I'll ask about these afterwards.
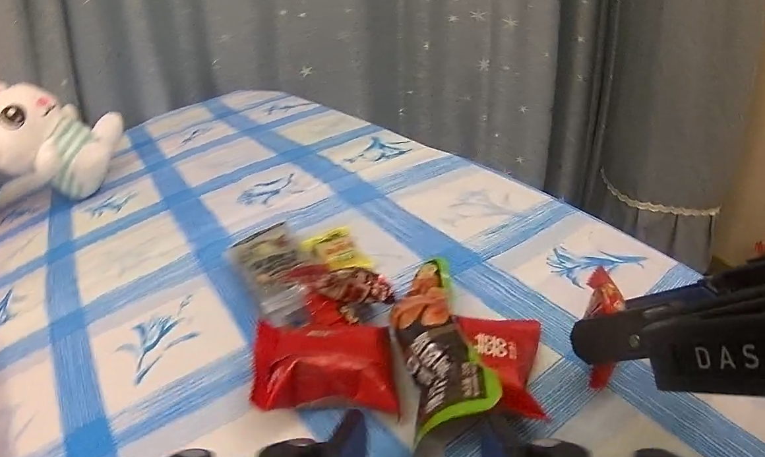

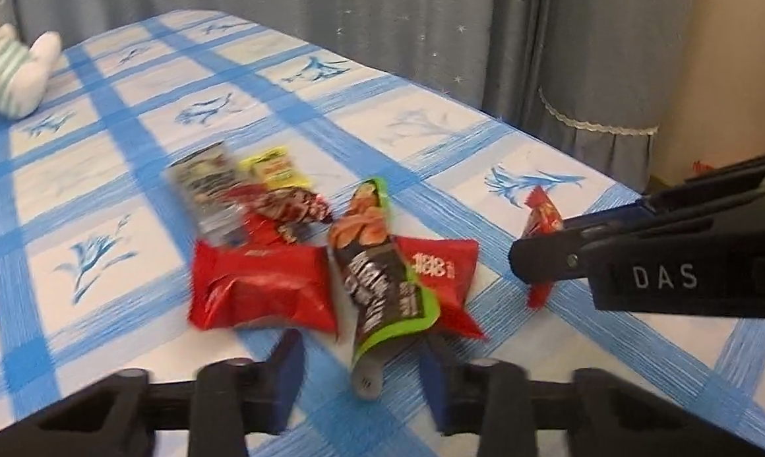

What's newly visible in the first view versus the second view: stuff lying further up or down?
up
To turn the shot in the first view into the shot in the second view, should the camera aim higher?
no
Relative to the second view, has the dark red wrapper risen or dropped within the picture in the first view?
dropped
